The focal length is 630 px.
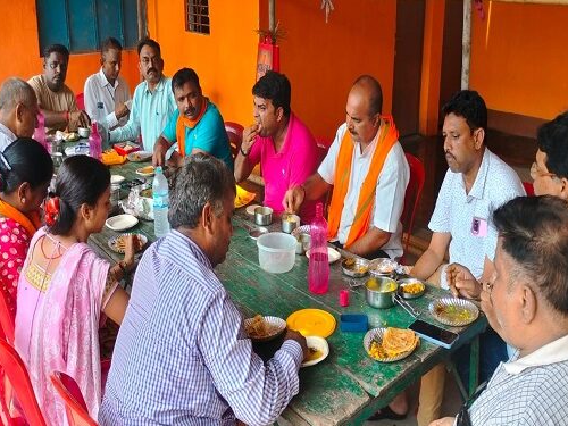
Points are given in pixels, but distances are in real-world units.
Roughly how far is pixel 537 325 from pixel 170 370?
98 centimetres

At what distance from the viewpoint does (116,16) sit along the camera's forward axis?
7498mm

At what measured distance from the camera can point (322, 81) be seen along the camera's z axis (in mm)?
6881

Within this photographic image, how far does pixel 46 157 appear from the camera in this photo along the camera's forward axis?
108 inches

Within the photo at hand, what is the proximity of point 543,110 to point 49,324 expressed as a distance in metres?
7.75

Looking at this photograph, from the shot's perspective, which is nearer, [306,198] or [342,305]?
[342,305]

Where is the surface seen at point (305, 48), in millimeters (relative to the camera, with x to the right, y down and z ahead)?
(220, -1715, 6607)

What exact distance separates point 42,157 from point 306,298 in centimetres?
127

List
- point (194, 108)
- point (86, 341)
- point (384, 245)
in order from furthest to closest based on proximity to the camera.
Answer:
point (194, 108) → point (384, 245) → point (86, 341)

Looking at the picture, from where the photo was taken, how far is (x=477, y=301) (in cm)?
246

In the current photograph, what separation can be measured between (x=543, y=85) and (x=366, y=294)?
690 centimetres

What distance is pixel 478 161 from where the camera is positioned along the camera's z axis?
9.21 ft

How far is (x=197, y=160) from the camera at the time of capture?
6.76 feet

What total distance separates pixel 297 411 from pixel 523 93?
7.75 meters

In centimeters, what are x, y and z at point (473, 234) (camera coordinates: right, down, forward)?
(86, 10, 287)

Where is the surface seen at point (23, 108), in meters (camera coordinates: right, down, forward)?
(-1.48, -0.59, 3.63)

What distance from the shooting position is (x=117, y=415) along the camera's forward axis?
6.15 ft

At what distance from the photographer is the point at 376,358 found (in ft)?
6.90

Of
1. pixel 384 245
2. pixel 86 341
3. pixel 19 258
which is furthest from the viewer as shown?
pixel 384 245

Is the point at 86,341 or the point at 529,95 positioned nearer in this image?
the point at 86,341

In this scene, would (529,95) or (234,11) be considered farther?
(529,95)

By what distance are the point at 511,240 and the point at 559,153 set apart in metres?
0.90

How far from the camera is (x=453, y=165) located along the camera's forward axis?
283 centimetres
